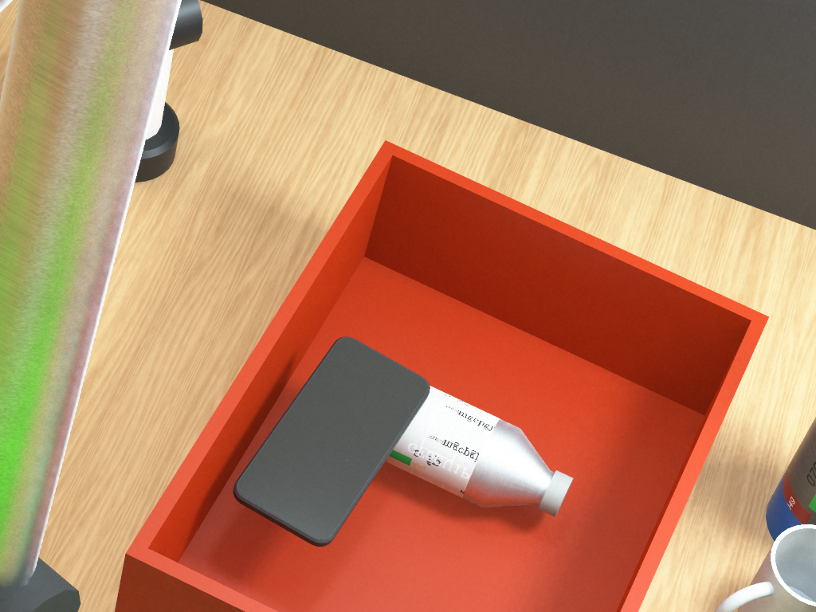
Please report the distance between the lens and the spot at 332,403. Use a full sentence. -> The spot at 332,403 has a depth from the camera of 5.5 ft.
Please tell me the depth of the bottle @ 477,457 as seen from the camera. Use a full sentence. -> The range from the camera to the bottle @ 477,457 is 5.5 ft.
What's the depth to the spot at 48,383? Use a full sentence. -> From the viewpoint of this photo, the spot at 48,383 is 4.0 ft away.
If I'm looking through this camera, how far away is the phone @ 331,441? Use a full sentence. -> The range from the camera to the phone @ 331,441 is 5.4 ft.
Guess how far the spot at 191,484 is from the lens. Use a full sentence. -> As far as I can tell, the spot at 191,484 is 5.1 ft from the camera.
